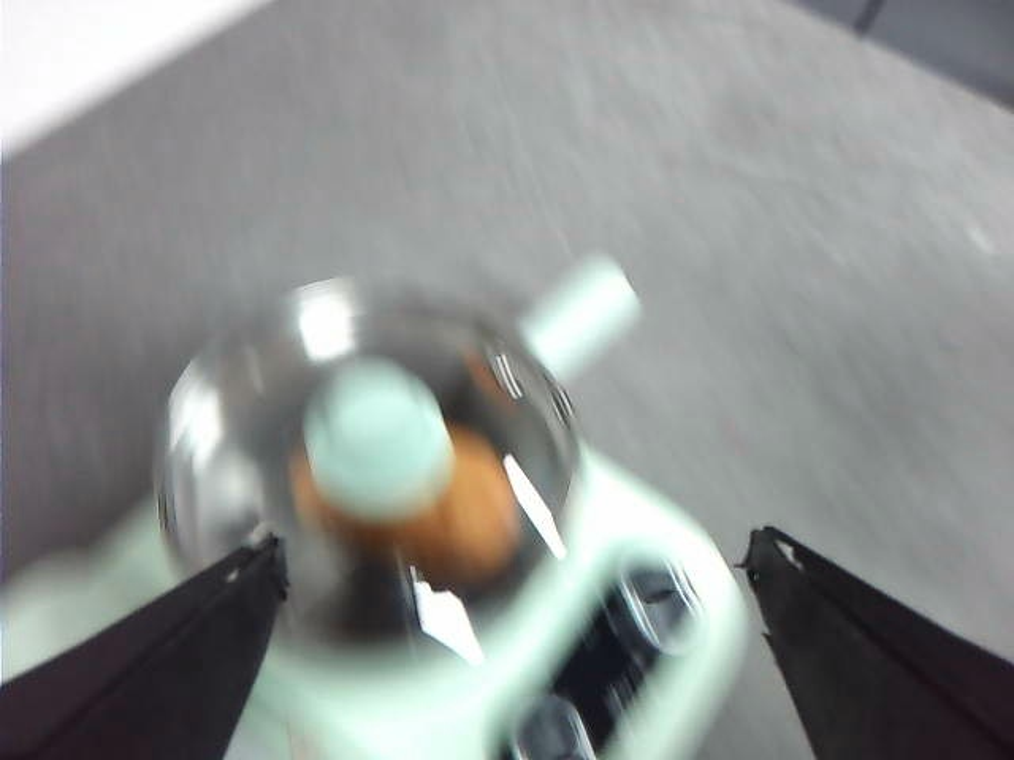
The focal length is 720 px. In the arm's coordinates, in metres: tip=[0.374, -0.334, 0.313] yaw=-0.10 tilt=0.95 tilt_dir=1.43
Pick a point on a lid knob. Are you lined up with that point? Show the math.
Lid knob: pixel (376, 439)
Going straight down, the gripper lands at: (493, 741)
Error right in the image ≈ -0.042 m
Error up in the image ≈ 0.071 m
Image right, in the arm's axes = (cos(yaw), sin(yaw)) = (cos(-0.10), sin(-0.10)) = (0.995, -0.100)
Image up, in the arm's axes = (-sin(yaw), cos(yaw)) = (0.100, 0.995)
Move = error right × image right + error up × image up = -0.042 × (0.995, -0.100) + 0.071 × (0.100, 0.995) = (-0.035, 0.075) m
Goal = tip + move = (0.374, -0.334) + (-0.035, 0.075) = (0.339, -0.259) m
Distance to move = √((-0.035)² + 0.075²) = 0.083 m
Lined up (within 0.02 m)? 0.083 ≥ 0.02, so no
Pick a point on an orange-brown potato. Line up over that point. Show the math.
Orange-brown potato: pixel (468, 520)
Going straight down, the gripper lands at: (493, 741)
Error right in the image ≈ -0.012 m
Error up in the image ≈ 0.064 m
Image right, in the arm's axes = (cos(yaw), sin(yaw)) = (cos(-0.10), sin(-0.10)) = (0.995, -0.100)
Image up, in the arm's axes = (-sin(yaw), cos(yaw)) = (0.100, 0.995)
Move = error right × image right + error up × image up = -0.012 × (0.995, -0.100) + 0.064 × (0.100, 0.995) = (-0.006, 0.065) m
Goal = tip + move = (0.374, -0.334) + (-0.006, 0.065) = (0.368, -0.269) m
Distance to move = √((-0.006)² + 0.065²) = 0.065 m
Lined up before the move (within 0.02 m)? 0.065 ≥ 0.02, so no
